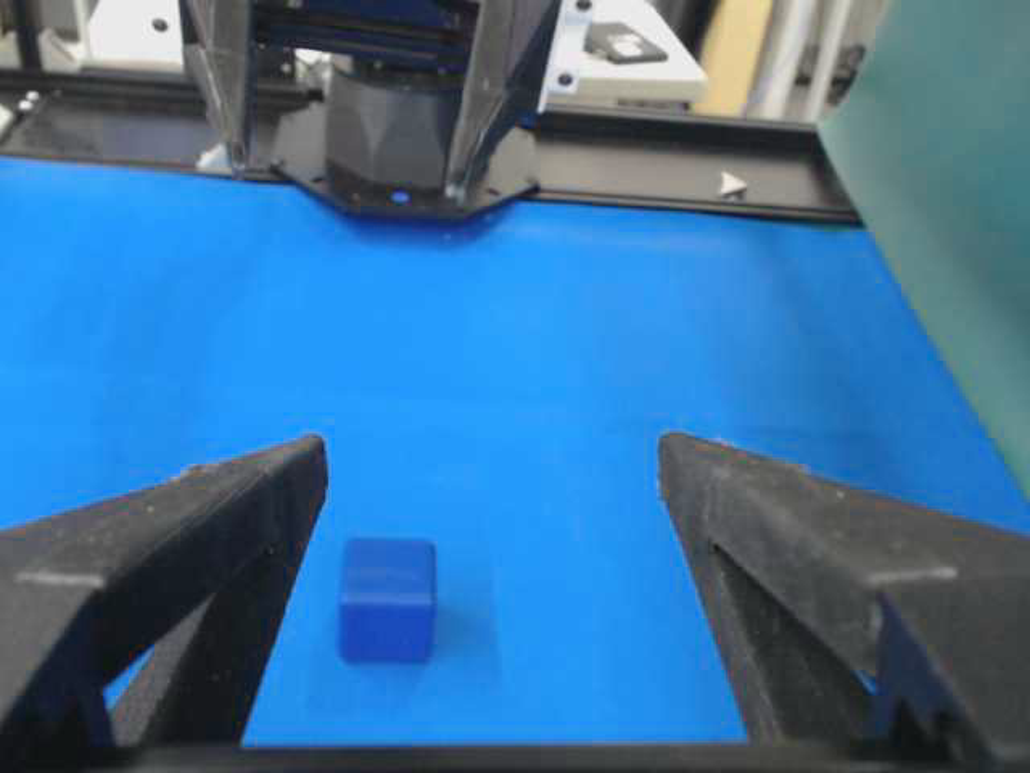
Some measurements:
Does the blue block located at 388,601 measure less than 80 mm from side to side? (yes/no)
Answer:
Yes
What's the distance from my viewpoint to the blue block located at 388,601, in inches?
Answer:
Approximately 16.2 in
